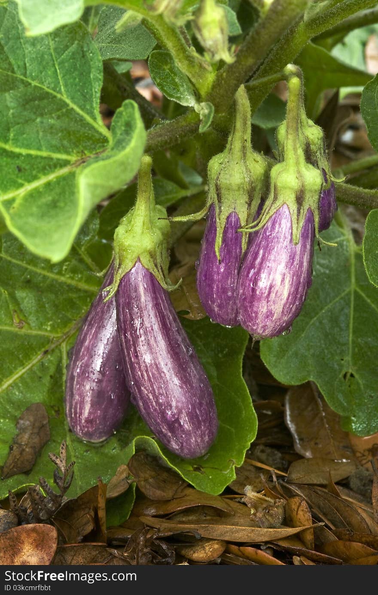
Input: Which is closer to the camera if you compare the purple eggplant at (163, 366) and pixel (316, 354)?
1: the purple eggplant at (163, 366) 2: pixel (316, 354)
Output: 1
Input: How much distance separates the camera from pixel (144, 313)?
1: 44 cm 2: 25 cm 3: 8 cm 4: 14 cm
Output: 1
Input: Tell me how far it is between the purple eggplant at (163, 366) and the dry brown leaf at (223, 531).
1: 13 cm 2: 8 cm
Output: 2
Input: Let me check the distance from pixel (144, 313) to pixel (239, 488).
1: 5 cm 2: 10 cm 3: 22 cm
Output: 2
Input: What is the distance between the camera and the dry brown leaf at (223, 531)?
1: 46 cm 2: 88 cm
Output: 1
